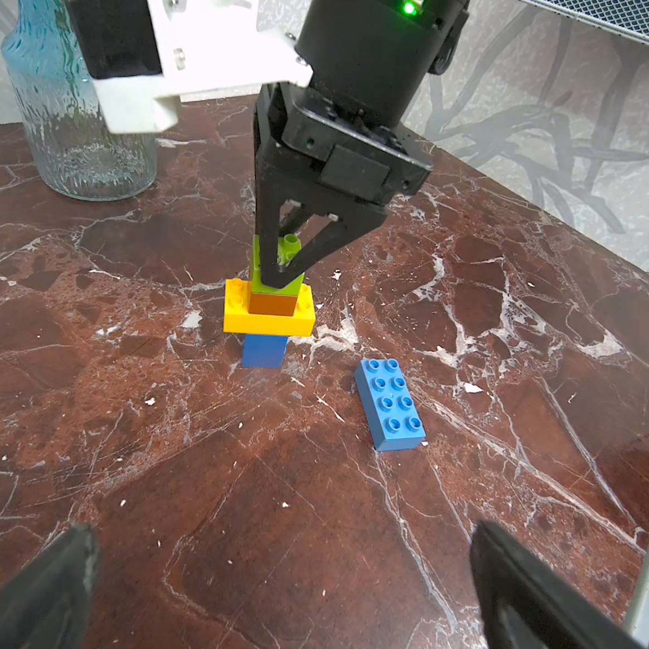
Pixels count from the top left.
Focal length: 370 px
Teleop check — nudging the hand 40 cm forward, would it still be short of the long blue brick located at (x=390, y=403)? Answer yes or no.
No.

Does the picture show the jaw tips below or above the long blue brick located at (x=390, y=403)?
Below.

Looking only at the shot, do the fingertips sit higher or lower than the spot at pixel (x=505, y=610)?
Higher.

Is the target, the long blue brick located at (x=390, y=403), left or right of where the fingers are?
right

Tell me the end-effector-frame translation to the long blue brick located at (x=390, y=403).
Right: 7.8 cm, down: 8.0 cm, forward: 15.8 cm.

